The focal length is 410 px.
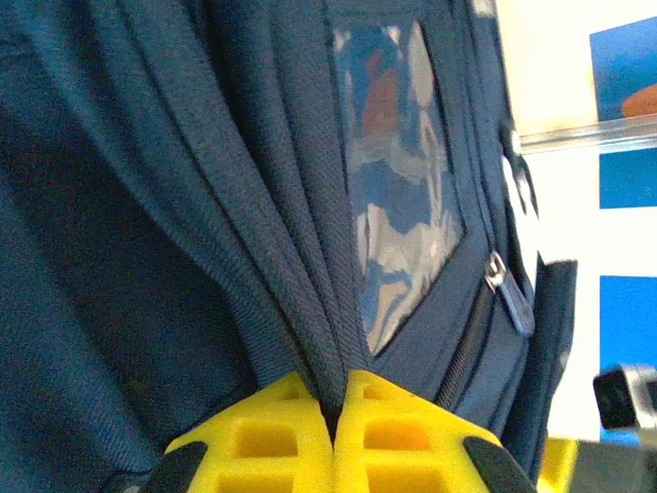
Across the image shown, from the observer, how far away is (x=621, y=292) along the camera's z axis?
0.649m

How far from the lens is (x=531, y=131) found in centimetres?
73.1

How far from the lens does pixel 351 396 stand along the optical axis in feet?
0.255

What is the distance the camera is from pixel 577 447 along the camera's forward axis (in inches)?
8.82

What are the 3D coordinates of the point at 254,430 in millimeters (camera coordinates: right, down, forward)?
(-13, 32, 70)

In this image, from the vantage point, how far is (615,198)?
0.672 metres

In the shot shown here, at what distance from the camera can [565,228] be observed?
70.9 cm

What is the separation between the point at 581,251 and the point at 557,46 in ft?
1.164

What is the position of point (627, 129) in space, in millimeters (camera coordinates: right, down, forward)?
(491, -191, 657)

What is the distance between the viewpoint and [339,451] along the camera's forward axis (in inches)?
2.41

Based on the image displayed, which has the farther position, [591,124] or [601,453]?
[591,124]

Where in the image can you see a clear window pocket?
(395,185)

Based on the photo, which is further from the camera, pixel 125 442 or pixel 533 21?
pixel 533 21

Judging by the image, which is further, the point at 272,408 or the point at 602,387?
the point at 602,387

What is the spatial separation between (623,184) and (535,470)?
62.6 cm

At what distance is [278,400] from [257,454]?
0.035 ft

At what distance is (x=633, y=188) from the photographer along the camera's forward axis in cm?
65.9
